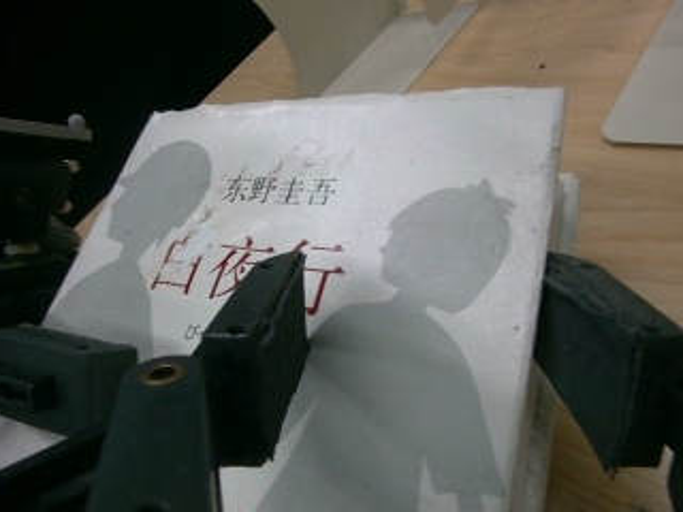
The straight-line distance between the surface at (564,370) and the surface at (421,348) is 2.7 centimetres.
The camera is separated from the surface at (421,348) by 9.3 centimetres.
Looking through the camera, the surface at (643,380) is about 6.3 centimetres away.
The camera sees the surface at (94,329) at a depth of 16.2 centimetres.
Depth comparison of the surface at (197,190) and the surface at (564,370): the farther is the surface at (197,190).
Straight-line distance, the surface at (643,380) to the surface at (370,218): 7.5 centimetres.
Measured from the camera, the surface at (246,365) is 7.2 centimetres away.
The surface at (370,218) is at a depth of 12.2 centimetres.
